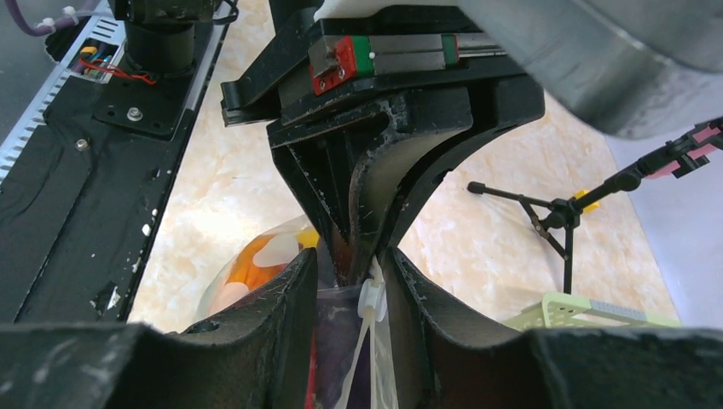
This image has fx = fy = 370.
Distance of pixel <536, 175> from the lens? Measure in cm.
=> 57.4 centimeters
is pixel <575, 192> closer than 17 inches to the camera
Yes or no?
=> no
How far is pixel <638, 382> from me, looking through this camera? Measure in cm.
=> 3.1 centimeters
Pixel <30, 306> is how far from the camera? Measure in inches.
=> 10.4 inches
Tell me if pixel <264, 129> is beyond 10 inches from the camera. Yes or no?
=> yes
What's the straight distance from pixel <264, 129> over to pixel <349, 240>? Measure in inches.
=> 12.2 inches
